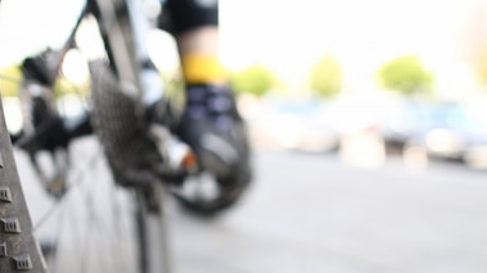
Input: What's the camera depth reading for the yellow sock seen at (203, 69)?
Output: About 144 cm from the camera.
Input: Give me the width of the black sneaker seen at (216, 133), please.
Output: Something like 11 cm.
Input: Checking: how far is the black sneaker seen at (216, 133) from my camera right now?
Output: It's 141 cm away.
